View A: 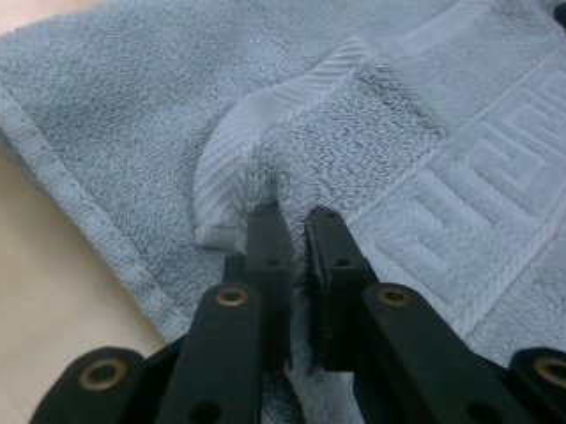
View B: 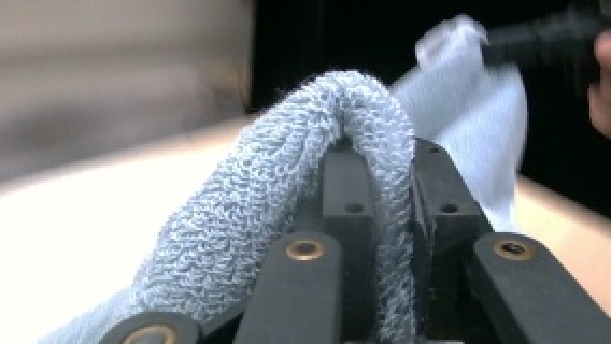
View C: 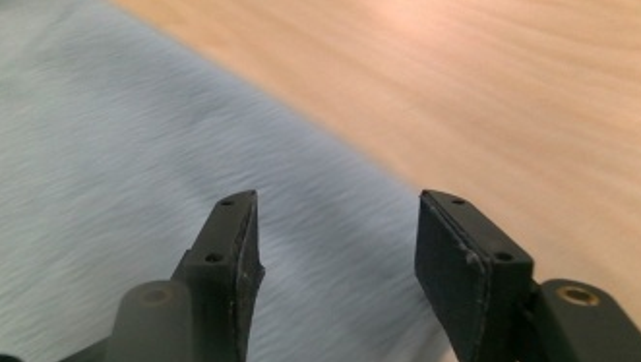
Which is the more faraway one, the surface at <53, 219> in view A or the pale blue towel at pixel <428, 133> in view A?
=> pale blue towel at pixel <428, 133> in view A
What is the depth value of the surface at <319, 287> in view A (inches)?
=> 3.3
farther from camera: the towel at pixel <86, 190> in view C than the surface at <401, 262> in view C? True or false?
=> True
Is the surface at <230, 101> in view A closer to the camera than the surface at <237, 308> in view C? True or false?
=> False
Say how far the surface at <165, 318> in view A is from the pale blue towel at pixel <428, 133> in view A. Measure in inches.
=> 5.6
